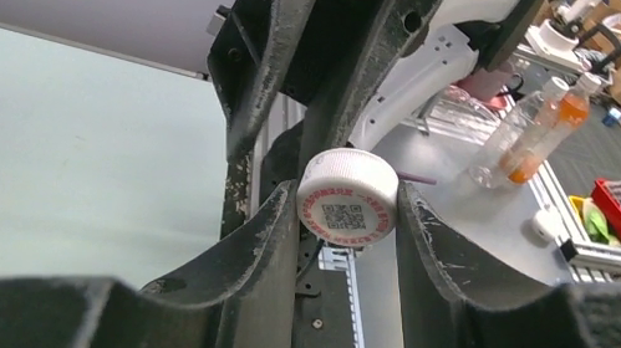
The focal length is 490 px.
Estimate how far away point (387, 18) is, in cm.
18.9
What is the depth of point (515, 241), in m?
0.75
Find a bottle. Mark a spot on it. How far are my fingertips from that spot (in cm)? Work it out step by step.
Where the fingertips would meet: pixel (349, 192), depth: about 14.9 cm
Bottle: pixel (534, 111), depth: about 75.1 cm
Forward = object depth - fingertip depth = 75.1 - 14.9 = 60.2 cm
Right of the fingertips: about 27.9 cm
Down from the fingertips: about -5.4 cm
Distance = sqrt(forward^2 + right^2 + down^2) = sqrt(60.2^2 + 27.9^2 + (-5.4)^2) = 66.6 cm
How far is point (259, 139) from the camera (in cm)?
68.1
